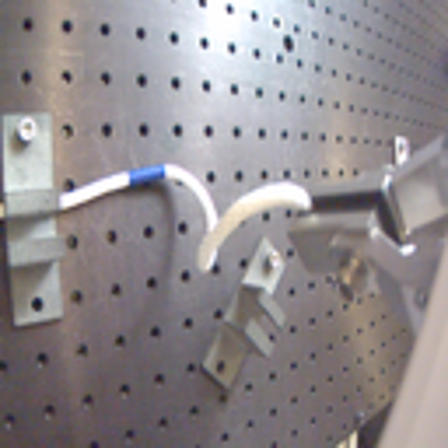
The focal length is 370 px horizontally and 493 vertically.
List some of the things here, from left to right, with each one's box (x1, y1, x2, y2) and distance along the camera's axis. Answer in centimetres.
- metal bracket: [4, 116, 63, 326]; 17.7 cm
- metal bracket: [203, 238, 284, 388]; 25.3 cm
- metal bracket: [392, 136, 410, 164]; 41.8 cm

